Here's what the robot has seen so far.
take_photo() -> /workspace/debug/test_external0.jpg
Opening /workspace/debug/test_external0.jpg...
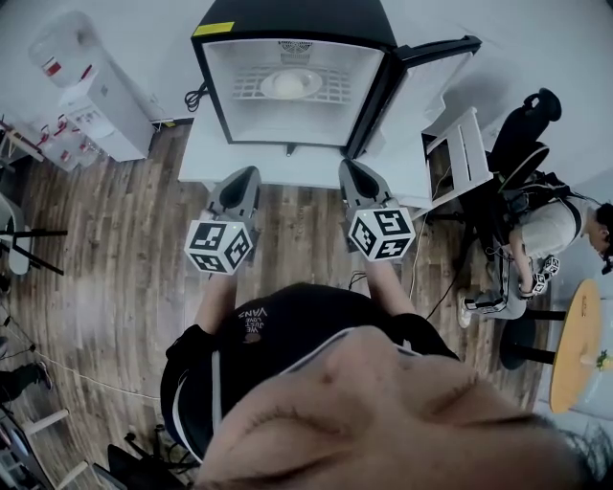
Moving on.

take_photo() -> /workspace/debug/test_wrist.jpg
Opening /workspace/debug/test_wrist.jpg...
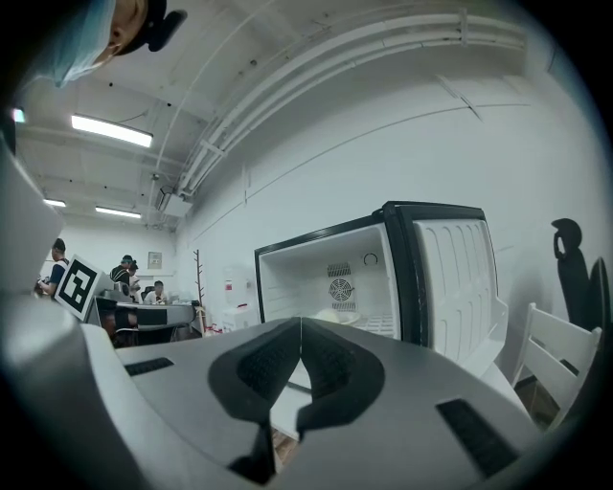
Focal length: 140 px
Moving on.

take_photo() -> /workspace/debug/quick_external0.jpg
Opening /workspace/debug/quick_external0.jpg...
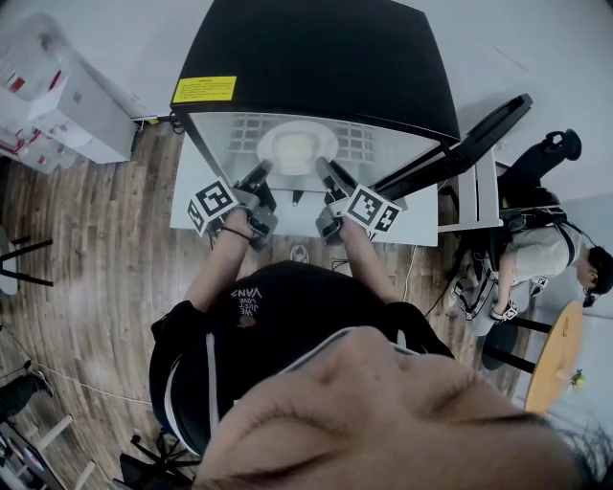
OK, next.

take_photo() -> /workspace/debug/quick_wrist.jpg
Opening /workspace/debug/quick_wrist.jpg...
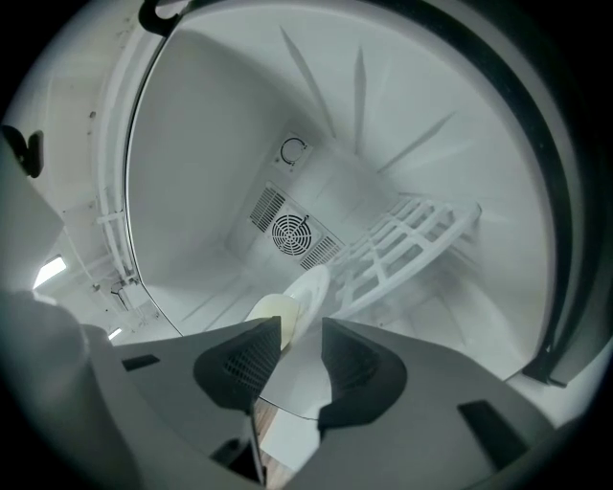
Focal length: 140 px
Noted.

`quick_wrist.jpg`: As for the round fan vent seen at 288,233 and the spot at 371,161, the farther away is the round fan vent seen at 288,233.
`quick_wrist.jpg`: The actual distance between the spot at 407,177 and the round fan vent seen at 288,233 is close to 0.2 m.
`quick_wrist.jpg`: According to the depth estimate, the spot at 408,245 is 0.1 m from the camera.
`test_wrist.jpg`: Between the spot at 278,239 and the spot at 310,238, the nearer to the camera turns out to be the spot at 310,238.
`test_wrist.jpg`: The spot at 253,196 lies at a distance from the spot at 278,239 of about 0.7 m.
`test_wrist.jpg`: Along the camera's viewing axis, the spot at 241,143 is 2.0 m out.
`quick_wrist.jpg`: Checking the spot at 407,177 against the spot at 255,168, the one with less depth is the spot at 407,177.
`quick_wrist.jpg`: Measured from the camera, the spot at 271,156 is 0.2 m away.
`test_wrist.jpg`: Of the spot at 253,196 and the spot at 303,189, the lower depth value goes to the spot at 303,189.
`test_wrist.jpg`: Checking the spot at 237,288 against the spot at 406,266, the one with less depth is the spot at 406,266.
